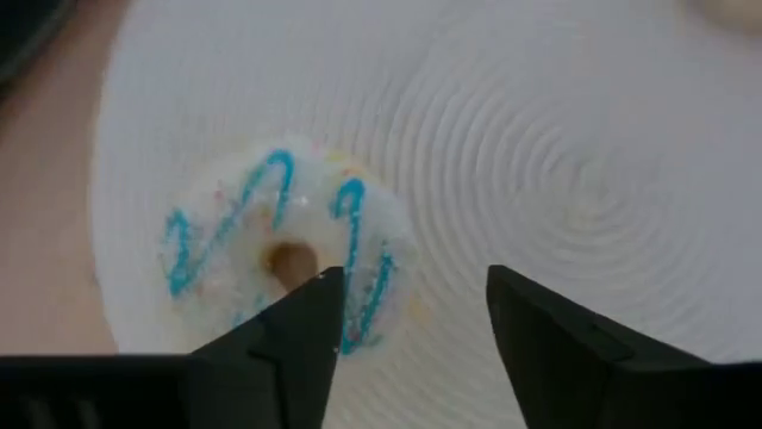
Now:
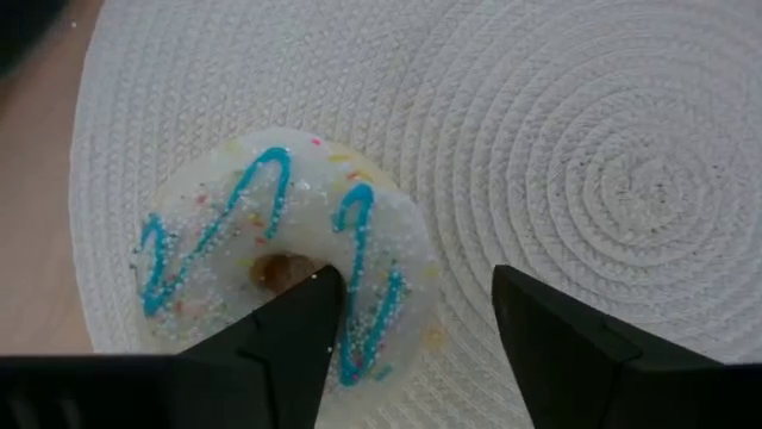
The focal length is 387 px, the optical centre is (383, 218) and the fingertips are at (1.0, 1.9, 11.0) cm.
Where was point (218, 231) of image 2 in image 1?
[233, 222]
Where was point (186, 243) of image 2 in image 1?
[206, 233]
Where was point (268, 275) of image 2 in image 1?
[275, 261]
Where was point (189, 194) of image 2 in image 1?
[208, 190]
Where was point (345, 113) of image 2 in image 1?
[338, 121]
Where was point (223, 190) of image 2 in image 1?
[236, 185]
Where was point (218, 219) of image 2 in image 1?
[233, 212]
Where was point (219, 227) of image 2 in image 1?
[234, 218]
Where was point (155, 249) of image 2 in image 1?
[180, 239]
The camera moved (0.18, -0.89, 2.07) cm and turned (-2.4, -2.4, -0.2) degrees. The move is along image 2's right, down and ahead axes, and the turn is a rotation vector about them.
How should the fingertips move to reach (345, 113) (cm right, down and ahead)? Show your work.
In image 1: (338, 121)
Lens distortion: small
Corrected for the turn = (338, 121) rotated by (2.4, 2.4, 0.2) degrees = (354, 104)
Parallax in x = 354 − 345 = 9 px, too small to triangulate
Estimated depth ≈ 12.2 cm
Right of the camera = (x − centre x) × depth ÷ focal length = (345 − 383) × 12.2 ÷ 387 = -1.2 cm
Down from the camera = (y − centre y) × depth ÷ focal length = (113 − 218) × 12.2 ÷ 387 = -3.3 cm
Offset = (right, down, depth) − fingertips = (-1.2, -3.3, 12.2) − (1.0, 1.9, 11.0) = (-2.2, -5.2, 1.2) cm
Would the fingertips close on that exact spot? no
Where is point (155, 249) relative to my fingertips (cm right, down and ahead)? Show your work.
In image 1: (180, 239)
Lens distortion: small
Corrected for the turn = (180, 239) rotated by (2.4, 2.4, 0.2) degrees = (200, 222)
Parallax in x = 200 − 155 = 45 px
Pixels from centre = 200 − 383 = -183 px
Depth = (focal length × move right − pixels from centre × move ahead) ÷ parallax = (387 × 0.18 − (-183) × 2.07) ÷ 45 = (69.66 − (-378.81)) ÷ 45 = 448.47 ÷ 45 = 10.0 cm
Right of the camera = (x − centre x) × depth ÷ focal length = (155 − 383) × 10.0 ÷ 387 = -5.9 cm
Down from the camera = (y − centre y) × depth ÷ focal length = (249 − 218) × 10.0 ÷ 387 = 0.8 cm
Offset = (right, down, depth) − fingertips = (-5.9, 0.8, 10.0) − (1.0, 1.9, 11.0) = (-6.9, -1.1, -1.0) cm
Would the fingertips close on that exact spot? no
